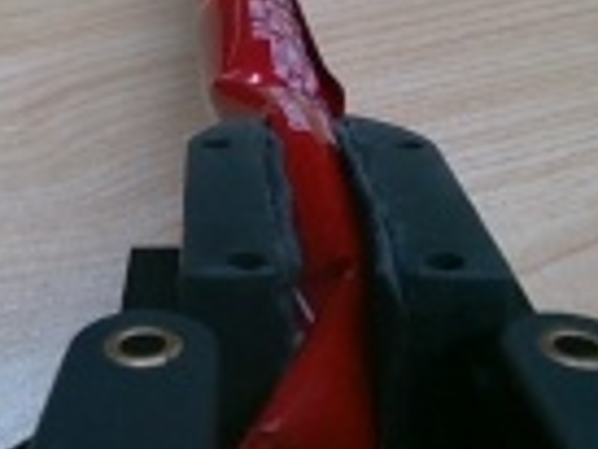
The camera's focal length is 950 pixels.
[request] What is the distance between the camera and the sachet at pixel (259, 19)? Measure in inches.
[reply] From the viewpoint of this photo, the sachet at pixel (259, 19) is 5.0 inches away.
[request] How far from the camera would you say the spot at (120, 246) is? Measure in inches.
[reply] The distance between the lens and the spot at (120, 246) is 5.9 inches.
[request] distance between the spot at (386, 355) and the sachet at pixel (259, 19)? Measure in inches.
[reply] As the crow flies, the spot at (386, 355) to the sachet at pixel (259, 19) is 2.4 inches.
[request] Guess how far the spot at (259, 220) is from the lens. Measure in inches.
[reply] Looking through the camera, the spot at (259, 220) is about 3.3 inches away.
[request] Could you figure out which of the spot at (32, 146) and the spot at (386, 355) is farther away?
[reply] In terms of distance to the camera, between the spot at (32, 146) and the spot at (386, 355) the larger belongs to the spot at (32, 146).
[request] Tell me the distance between the camera and the spot at (233, 263). Measure in inches.
[reply] The spot at (233, 263) lies at roughly 3.1 inches from the camera.
[request] is the spot at (386, 132) further away than 9 inches from cam
Answer yes or no.
[reply] no
